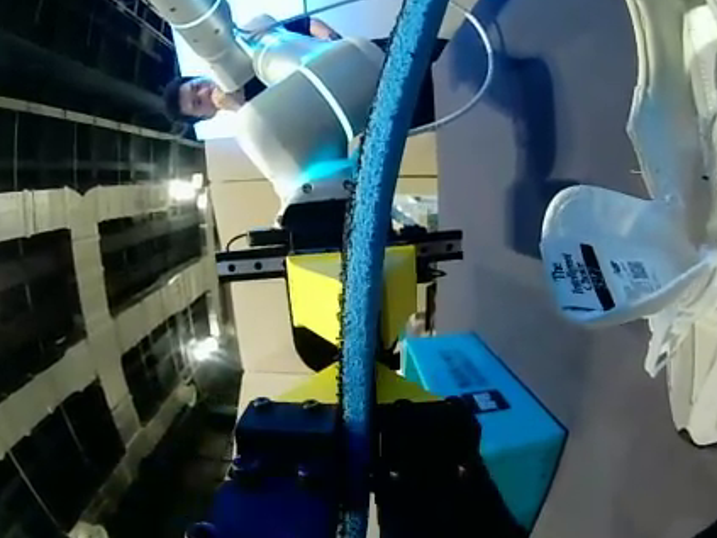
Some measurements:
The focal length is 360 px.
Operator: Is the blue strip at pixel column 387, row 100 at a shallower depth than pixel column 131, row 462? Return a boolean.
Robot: True
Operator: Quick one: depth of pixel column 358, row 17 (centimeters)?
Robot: It's 175.5 centimeters away.
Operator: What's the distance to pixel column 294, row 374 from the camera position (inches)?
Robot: Roughly 110.3 inches.
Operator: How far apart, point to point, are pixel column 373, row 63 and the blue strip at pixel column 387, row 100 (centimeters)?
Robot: Close to 30.7 centimeters.
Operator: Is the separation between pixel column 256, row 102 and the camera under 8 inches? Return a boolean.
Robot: False
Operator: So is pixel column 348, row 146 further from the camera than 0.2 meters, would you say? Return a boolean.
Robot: True
